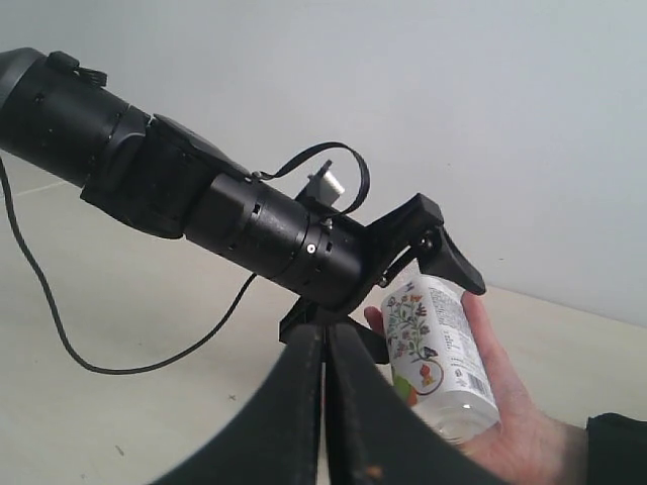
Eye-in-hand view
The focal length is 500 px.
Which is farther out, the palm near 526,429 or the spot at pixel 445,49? spot at pixel 445,49
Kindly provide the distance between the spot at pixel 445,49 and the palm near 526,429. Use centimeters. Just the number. 46.6
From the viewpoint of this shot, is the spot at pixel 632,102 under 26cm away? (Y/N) N
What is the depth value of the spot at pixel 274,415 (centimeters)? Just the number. 7.8
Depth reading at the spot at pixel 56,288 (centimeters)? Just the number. 60.5
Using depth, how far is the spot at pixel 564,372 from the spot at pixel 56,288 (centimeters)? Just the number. 58.9
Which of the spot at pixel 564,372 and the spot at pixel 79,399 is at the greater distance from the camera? spot at pixel 564,372
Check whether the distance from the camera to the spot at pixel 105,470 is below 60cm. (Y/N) Y
